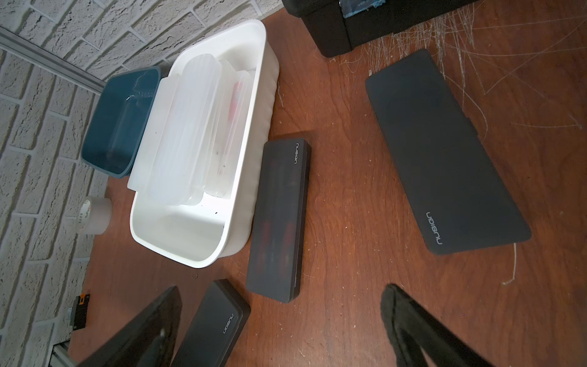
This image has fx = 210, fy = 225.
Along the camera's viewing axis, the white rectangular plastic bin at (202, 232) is 36 centimeters out.
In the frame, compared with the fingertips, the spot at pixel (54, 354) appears lower.
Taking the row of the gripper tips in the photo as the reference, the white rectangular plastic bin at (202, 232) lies above it.
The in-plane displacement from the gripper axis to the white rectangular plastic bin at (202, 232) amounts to 14 centimeters left and 15 centimeters down.
